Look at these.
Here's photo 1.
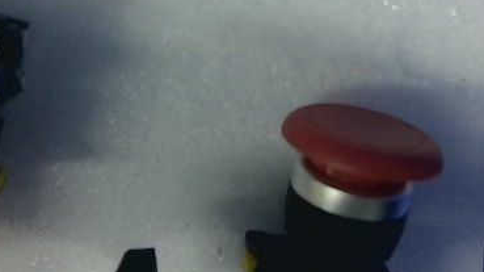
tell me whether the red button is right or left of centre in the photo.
right

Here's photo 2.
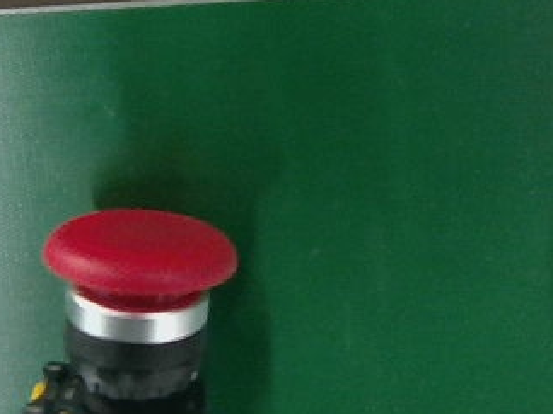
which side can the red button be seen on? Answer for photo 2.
left

